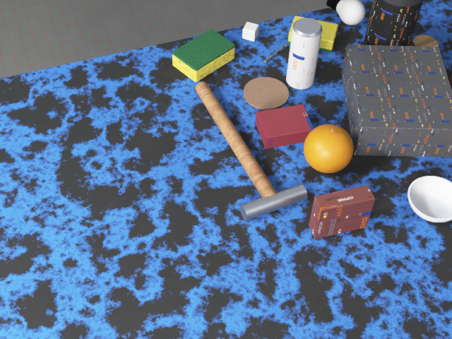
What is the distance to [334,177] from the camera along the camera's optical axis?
4.032ft

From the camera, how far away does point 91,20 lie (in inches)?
115.82

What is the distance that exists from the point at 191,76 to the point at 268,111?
0.581 feet

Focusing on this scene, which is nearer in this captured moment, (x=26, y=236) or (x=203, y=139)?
(x=26, y=236)

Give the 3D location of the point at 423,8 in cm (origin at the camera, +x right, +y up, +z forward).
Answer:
(42.2, 34.5, 154.2)

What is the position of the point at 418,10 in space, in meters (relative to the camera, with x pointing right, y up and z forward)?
(0.351, 0.289, 1.315)

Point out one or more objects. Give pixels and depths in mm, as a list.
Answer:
- box [283, 126]: 1263 mm
- cube [250, 31]: 1435 mm

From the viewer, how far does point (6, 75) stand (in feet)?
8.91

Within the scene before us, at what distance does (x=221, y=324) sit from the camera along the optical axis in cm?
104.3

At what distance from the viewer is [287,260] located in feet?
3.67

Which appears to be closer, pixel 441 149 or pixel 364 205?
pixel 364 205

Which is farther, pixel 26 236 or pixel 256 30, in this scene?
pixel 256 30

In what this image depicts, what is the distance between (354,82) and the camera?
1.28 m

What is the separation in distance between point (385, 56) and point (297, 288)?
1.617 ft

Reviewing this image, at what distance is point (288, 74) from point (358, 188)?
0.33 metres

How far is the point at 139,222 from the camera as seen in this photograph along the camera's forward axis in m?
1.16

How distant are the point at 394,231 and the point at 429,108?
23.4 centimetres

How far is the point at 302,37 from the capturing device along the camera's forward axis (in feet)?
4.16
